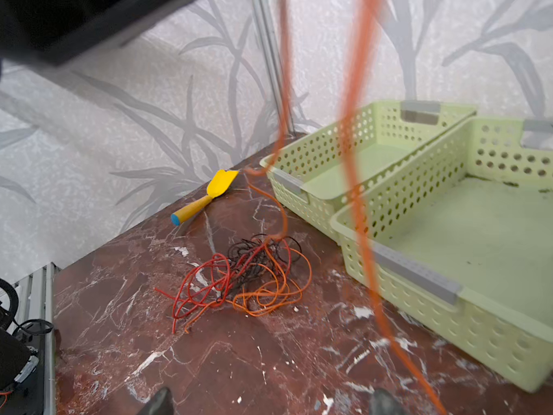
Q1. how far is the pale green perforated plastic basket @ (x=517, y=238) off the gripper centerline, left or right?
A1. 29.4 centimeters right.

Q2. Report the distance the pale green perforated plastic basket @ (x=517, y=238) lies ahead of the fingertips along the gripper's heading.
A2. ~22.2 centimeters.

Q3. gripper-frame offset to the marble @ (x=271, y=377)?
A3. 0.6 centimeters right, 15.9 centimeters down and 13.5 centimeters forward.

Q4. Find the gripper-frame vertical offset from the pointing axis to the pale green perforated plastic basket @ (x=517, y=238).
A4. 5.1 centimeters down.

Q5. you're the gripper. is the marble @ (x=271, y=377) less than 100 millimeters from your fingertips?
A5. No.

